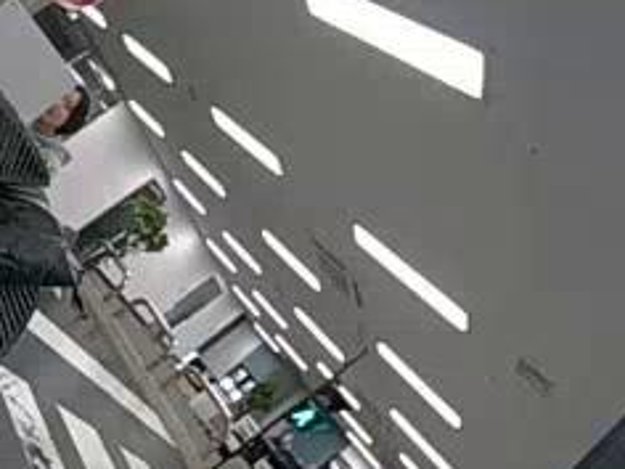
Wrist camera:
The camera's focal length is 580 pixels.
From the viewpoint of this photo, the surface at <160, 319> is 798cm away.
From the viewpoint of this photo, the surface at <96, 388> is 493cm away.
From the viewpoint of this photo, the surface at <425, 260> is 448cm away.
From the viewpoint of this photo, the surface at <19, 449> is 260cm away.
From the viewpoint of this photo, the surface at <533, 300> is 368cm away.
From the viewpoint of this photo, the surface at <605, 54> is 224cm away.
